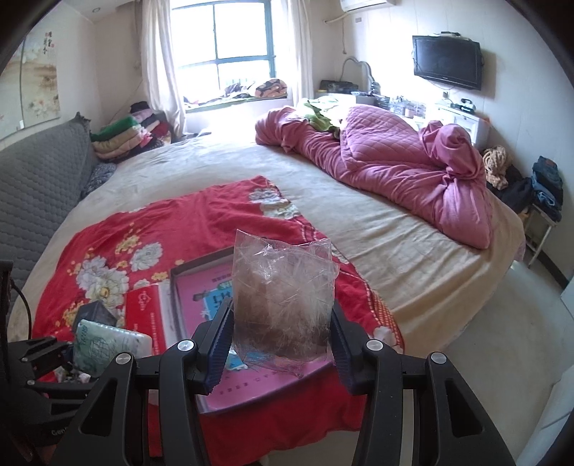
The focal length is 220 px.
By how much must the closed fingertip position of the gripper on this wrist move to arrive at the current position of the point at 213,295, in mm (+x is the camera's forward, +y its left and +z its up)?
(275, 134, -59)

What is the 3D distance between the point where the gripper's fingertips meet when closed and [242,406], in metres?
0.225

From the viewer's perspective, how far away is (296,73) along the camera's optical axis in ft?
7.570

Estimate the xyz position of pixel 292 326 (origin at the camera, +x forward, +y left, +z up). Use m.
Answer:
(0.088, -0.004, -0.034)

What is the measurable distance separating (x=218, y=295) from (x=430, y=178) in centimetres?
70.8

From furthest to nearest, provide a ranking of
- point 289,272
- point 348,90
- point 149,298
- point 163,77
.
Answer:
point 348,90 → point 163,77 → point 149,298 → point 289,272

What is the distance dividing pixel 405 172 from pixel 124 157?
2.043m

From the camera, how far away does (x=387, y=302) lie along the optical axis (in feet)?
1.214

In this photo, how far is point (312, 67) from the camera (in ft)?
7.840

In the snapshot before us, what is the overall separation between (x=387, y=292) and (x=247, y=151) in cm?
101.2

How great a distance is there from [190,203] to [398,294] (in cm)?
66.5

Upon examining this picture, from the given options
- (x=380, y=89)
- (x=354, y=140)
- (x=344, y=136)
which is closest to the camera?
(x=354, y=140)

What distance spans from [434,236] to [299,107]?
100.1cm

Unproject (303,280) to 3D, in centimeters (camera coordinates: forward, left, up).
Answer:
(9.3, -0.9, -1.5)

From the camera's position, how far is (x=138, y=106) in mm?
1847

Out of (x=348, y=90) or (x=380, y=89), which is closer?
(x=380, y=89)

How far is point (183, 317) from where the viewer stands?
364 mm

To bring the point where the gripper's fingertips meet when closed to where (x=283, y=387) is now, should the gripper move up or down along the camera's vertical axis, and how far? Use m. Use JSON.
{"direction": "down", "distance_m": 0.150}

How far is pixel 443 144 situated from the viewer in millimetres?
513

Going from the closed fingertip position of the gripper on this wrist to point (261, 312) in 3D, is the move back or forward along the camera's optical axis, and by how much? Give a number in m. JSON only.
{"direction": "back", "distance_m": 0.040}

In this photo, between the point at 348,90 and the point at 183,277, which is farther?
the point at 348,90

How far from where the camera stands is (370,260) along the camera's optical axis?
45.2 cm

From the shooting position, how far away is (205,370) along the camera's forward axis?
6.7 cm

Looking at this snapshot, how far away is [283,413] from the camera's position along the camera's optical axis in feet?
0.785

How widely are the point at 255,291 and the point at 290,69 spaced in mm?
3382

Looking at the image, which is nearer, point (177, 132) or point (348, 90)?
point (177, 132)

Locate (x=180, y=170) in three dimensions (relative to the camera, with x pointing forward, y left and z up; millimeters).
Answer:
(998, 519, 380)
